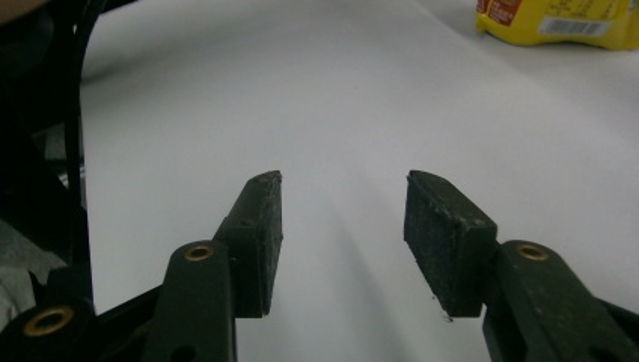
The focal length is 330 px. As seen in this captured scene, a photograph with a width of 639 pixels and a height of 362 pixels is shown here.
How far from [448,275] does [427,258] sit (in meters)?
0.012

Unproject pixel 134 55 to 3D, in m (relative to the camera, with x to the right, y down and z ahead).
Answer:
(-0.161, -0.110, 0.284)

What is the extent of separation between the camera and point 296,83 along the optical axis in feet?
0.762

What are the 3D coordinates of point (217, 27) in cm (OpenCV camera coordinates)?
(-8.8, -13.3, 28.5)

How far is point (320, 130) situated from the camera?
206 millimetres

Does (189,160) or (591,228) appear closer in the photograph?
(591,228)

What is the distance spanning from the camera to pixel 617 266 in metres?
0.139

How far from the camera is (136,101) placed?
9.86 inches

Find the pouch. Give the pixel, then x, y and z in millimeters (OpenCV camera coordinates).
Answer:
(556, 23), at (145, -96, 198)

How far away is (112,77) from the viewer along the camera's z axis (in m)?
0.272

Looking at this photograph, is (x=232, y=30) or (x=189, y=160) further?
(x=232, y=30)

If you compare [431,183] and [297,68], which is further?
[297,68]

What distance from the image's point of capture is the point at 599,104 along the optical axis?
0.184m

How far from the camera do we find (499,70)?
209mm

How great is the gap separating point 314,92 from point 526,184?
139 mm

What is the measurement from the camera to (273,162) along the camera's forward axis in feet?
0.653

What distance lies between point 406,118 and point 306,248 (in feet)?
0.327

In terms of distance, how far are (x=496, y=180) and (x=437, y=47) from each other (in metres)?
0.112
